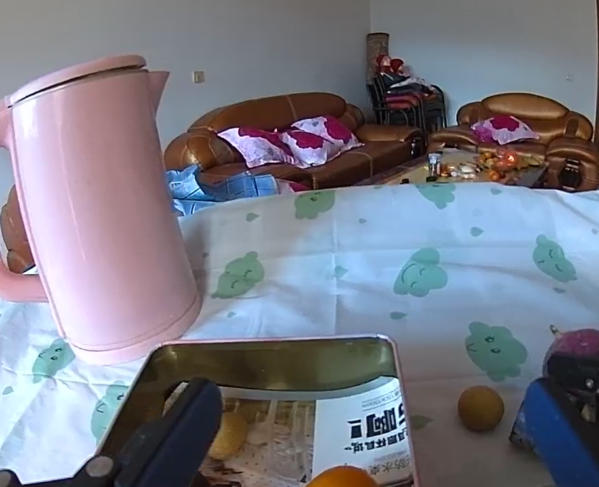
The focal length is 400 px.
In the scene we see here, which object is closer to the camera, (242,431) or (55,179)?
(242,431)

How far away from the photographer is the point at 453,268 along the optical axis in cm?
35.9

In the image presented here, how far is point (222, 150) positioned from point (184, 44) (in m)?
0.918

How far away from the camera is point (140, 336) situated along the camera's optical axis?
30.1 centimetres

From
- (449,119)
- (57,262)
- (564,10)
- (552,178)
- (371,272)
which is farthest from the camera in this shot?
(449,119)

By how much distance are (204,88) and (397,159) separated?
1604 millimetres

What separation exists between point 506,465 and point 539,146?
342.9 cm

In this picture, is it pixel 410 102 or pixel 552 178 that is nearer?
pixel 552 178

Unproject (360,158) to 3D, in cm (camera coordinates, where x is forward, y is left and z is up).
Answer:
(281.2, -42.4, 61.1)

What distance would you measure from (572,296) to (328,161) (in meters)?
2.531

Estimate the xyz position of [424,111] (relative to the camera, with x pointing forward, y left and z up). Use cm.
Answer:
(380.4, -123.3, 136.5)

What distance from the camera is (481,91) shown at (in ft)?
12.433

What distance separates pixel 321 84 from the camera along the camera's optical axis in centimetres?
380.8

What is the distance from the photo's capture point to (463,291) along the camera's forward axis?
0.330 m

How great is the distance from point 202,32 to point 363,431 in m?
3.082

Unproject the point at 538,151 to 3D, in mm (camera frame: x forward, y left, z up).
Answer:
(2772, -1899, 783)

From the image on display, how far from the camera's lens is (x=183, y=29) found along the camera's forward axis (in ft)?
8.305

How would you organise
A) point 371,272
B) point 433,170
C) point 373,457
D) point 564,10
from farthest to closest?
point 564,10
point 433,170
point 371,272
point 373,457

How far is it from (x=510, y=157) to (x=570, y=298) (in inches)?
75.38

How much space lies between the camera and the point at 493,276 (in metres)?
0.339

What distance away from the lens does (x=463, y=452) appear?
18.2 cm

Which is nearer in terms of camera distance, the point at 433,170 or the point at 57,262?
the point at 57,262

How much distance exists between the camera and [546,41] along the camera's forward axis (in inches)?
125.05
